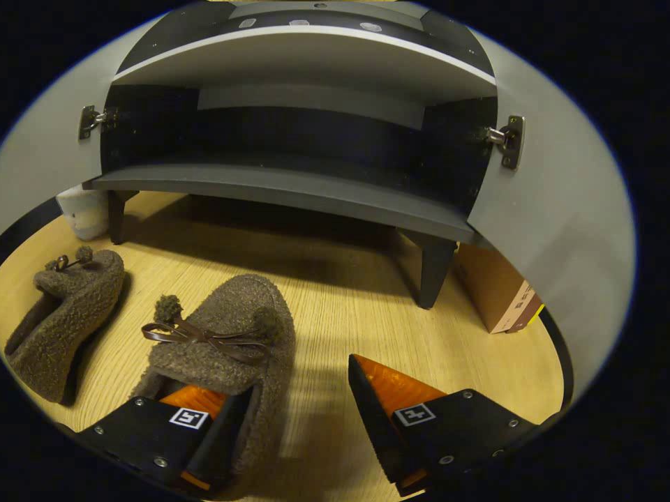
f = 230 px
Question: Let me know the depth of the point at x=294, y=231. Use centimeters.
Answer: Depth: 36.6 cm.

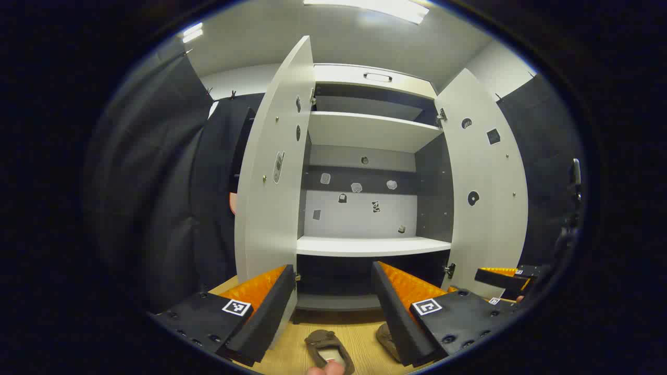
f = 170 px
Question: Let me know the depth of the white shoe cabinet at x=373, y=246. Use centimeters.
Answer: Depth: 55.2 cm.

